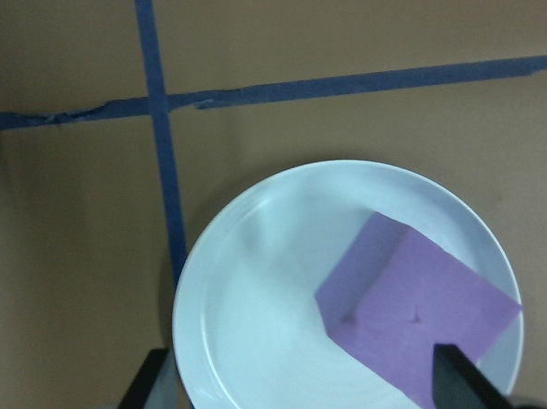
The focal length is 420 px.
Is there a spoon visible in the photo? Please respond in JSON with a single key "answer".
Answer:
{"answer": "no"}
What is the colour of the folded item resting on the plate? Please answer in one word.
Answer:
Purple
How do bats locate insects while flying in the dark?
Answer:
Many bats locate insects by emitting high-pitched calls and listening for the returning echoes.
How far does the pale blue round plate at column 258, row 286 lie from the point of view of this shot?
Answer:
about 245 millimeters
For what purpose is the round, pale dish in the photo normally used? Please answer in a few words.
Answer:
Holding or serving food
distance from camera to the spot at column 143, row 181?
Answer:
about 247 millimeters
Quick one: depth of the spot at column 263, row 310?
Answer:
about 247 millimeters
